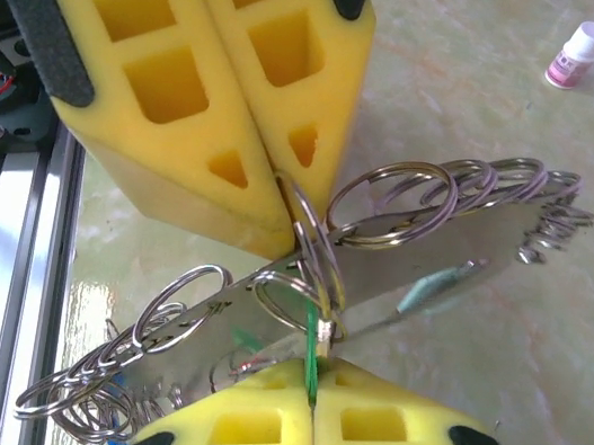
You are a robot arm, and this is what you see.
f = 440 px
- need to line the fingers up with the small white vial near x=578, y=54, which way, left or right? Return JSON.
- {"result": "right"}
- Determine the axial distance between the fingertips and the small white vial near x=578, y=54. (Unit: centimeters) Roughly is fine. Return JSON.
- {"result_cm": 32}
